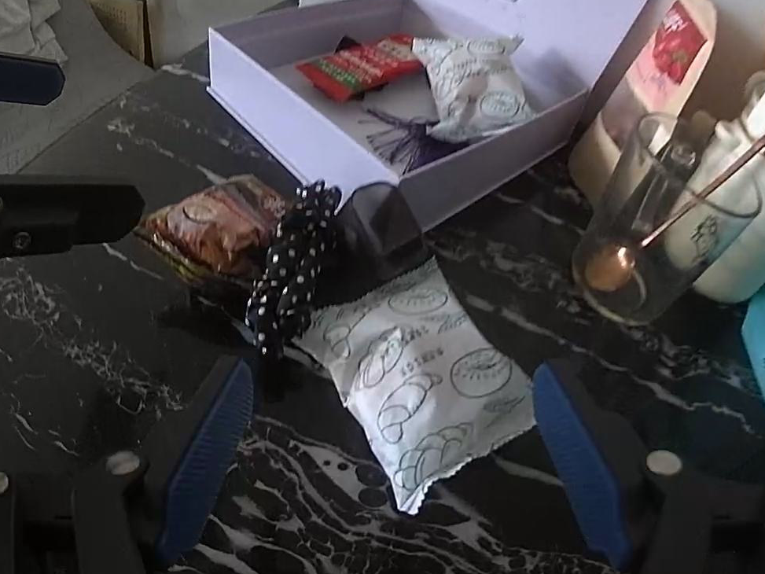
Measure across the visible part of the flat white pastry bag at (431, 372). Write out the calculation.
Real size ≈ 6.6 cm
Opposite edges: (355, 419), (485, 339)
Size in pixels = sqrt((485 - 355)^2 + (419 - 339)^2) = 153 px
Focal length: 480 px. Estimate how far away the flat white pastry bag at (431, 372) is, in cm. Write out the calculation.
Distance = focal length * real size / size in pixels = 480 * 6.6 / 153 = 20.7 cm
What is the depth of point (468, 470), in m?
0.209
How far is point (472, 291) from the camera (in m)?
0.285
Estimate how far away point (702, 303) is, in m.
0.308
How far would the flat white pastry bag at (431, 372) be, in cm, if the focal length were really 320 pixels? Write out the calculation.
Distance = focal length * real size / size in pixels = 320 * 6.6 / 153 = 13.8 cm
